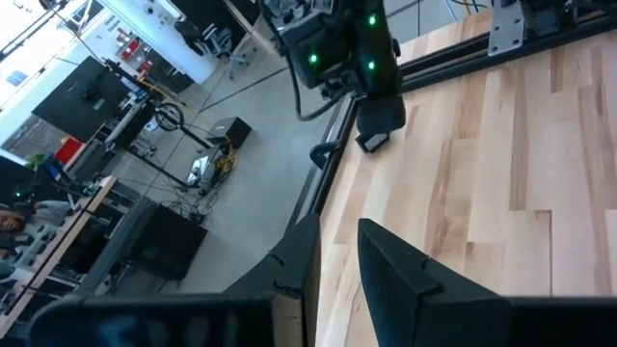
[request] Checking: how far is point (322, 155) from point (178, 93)?
A) 6.23m
B) 13.30m
[reply] A
[request] Compared with point (254, 88), is point (461, 146) farther from the camera?
A) No
B) Yes
[reply] A
[request] For point (117, 27) and point (596, 215), which is farther from the camera?
A) point (117, 27)
B) point (596, 215)
[reply] A
[request] What is the distance between the camera and point (485, 279)?
A) 0.69m
B) 0.35m
C) 0.18m
D) 1.33m
[reply] B
